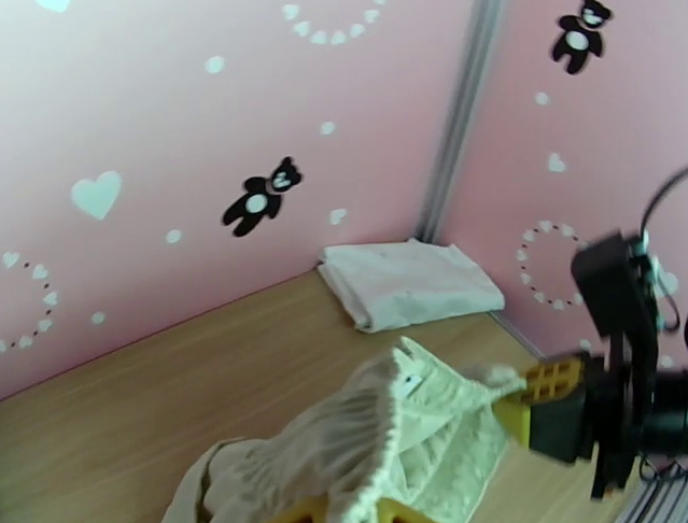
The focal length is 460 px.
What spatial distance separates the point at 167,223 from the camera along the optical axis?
0.604 m

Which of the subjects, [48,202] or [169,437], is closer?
[48,202]

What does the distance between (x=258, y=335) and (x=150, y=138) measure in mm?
357

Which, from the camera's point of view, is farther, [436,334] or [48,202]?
[436,334]

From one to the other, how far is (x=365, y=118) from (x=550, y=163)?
0.326m

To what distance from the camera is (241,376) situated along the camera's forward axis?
652 millimetres

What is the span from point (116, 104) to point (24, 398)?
1.517ft

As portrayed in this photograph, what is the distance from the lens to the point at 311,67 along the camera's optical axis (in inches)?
23.50

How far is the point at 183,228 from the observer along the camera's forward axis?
0.628 metres

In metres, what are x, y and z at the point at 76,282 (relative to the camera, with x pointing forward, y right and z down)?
(0.551, -0.374, 0.023)

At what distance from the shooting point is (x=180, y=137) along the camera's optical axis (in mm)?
542

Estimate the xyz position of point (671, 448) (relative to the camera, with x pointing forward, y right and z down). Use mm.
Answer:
(196, 196, 107)

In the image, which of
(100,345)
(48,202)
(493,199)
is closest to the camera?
(48,202)

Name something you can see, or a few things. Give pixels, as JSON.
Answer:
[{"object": "cloth", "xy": [384, 432]}]

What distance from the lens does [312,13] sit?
0.541m

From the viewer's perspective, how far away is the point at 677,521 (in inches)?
19.66

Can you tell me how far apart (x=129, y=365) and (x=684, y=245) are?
34.71 inches

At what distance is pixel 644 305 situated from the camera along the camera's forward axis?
0.628 feet
